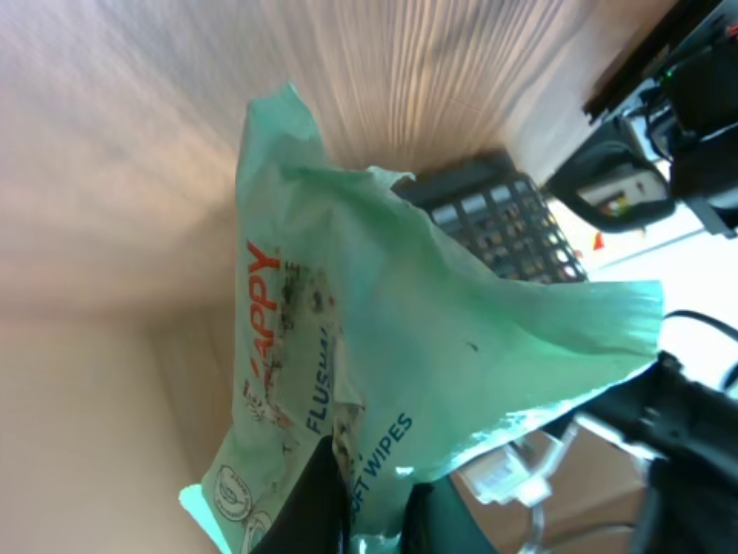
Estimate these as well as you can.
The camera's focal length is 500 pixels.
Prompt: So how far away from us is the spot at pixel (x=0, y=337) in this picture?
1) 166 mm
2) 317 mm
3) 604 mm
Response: 3

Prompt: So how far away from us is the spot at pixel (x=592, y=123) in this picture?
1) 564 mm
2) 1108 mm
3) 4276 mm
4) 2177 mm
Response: 1

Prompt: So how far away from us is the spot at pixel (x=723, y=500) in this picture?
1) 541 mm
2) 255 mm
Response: 2

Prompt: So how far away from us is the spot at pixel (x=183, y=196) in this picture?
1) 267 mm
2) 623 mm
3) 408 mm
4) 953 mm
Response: 3

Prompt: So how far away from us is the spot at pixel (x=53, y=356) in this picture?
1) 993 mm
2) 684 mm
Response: 2

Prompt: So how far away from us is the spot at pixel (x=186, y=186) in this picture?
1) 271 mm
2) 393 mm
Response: 2

